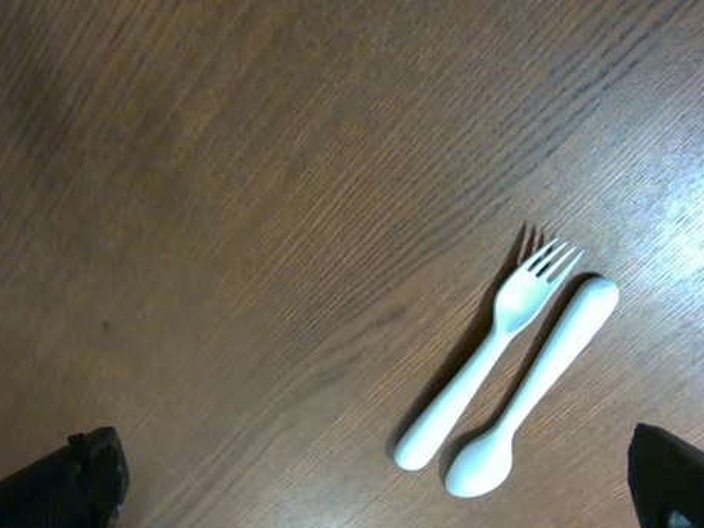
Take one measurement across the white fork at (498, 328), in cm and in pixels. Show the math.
Physical span: about 15.5 cm
Edge pixels: (398, 463), (562, 243)
Span in pixels = sqrt((562 - 398)^2 + (463 - 243)^2) = 274 px
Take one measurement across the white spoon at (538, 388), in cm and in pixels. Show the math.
Physical span: about 15.5 cm
Edge pixels: (460, 496), (615, 283)
Span in pixels = sqrt((615 - 460)^2 + (496 - 283)^2) = 263 px
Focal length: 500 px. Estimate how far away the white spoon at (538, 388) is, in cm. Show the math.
Depth = focal length * physical span / span in pixels = 500 * 15.5 / 263 = 29.5 cm
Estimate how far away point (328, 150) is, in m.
0.235
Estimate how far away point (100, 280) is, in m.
0.259
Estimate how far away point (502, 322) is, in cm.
25.8
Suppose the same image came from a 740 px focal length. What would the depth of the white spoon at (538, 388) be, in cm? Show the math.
Depth = focal length * physical span / span in pixels = 740 * 15.5 / 263 = 43.6 cm
